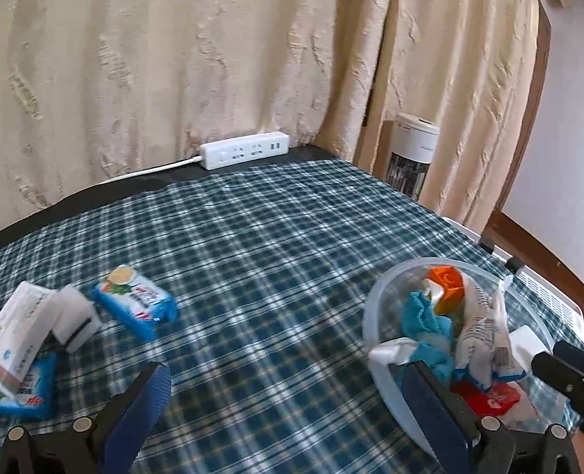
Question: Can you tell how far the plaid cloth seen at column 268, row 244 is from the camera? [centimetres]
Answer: Its depth is about 32.2 cm.

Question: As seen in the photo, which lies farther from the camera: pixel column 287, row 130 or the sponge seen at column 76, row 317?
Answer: Pixel column 287, row 130 sits farther back.

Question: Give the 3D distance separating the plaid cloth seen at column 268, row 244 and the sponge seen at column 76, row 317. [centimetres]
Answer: ~21.7 cm

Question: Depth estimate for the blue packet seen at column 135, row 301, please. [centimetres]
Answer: Roughly 20.6 cm.

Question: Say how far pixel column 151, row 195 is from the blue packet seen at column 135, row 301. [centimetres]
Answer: I get 25.2 cm.

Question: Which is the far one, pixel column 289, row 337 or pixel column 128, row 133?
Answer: That would be pixel column 128, row 133.

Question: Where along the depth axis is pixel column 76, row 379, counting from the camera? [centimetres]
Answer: Depth: 15.7 cm.

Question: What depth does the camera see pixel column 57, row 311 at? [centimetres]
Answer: It's about 17.0 cm away.

